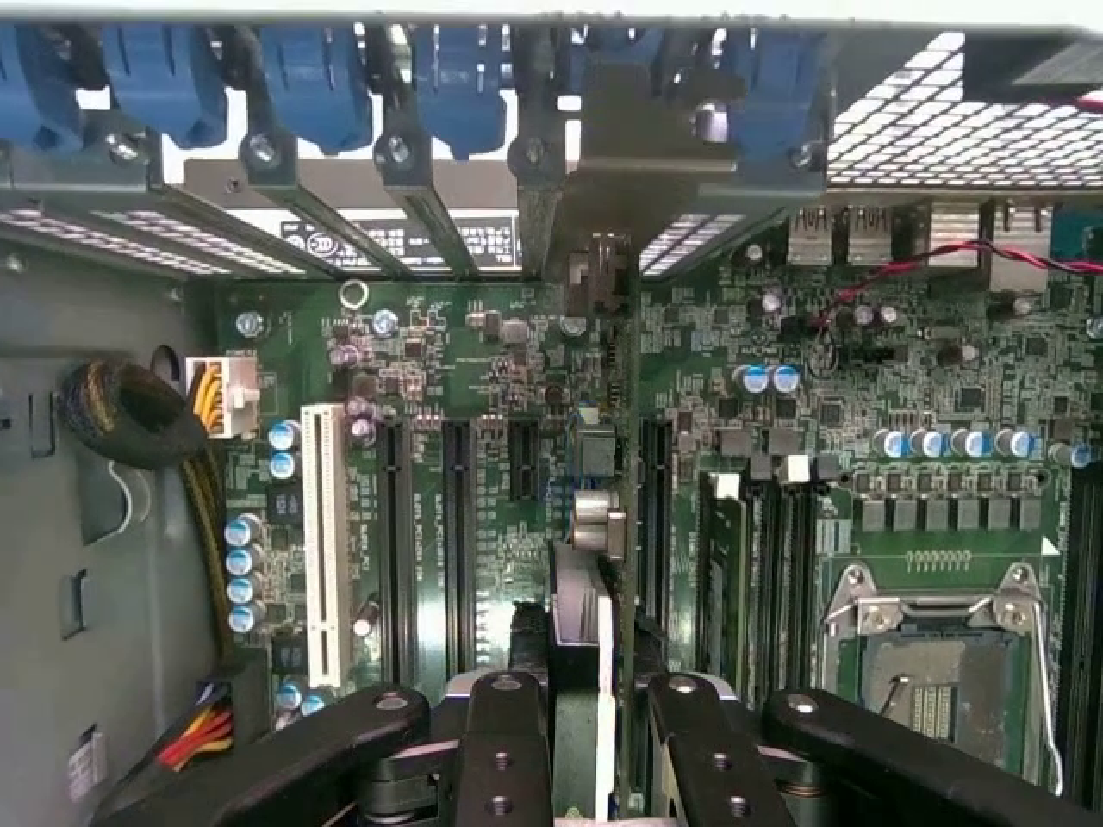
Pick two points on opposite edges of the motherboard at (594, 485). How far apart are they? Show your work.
Real size ≈ 27.6 cm
Edges: (228, 456), (1074, 524)
Size in the image = √((1074 - 228)² + (524 - 456)²) = 849 px
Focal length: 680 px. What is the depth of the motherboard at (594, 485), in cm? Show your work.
Depth = focal length · real size / size in the image = 680 · 27.6 / 849 = 22.1 cm
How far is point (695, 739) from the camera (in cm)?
8.9
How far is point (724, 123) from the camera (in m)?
0.094
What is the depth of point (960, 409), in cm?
21.8
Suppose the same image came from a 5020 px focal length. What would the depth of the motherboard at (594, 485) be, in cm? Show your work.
Depth = focal length · real size / size in the image = 5020 · 27.6 / 849 = 163.2 cm
